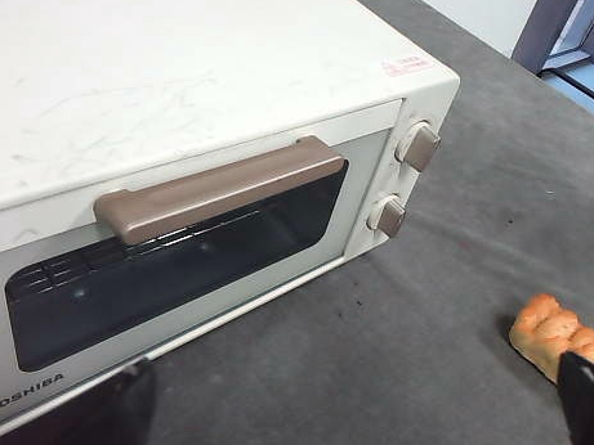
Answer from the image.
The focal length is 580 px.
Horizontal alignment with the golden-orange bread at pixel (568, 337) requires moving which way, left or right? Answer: Right.
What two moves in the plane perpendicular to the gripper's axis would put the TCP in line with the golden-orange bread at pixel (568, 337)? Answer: Right: 18.2 centimetres, then down: 19.5 centimetres.
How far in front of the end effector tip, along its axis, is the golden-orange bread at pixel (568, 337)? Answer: 34.3 centimetres.
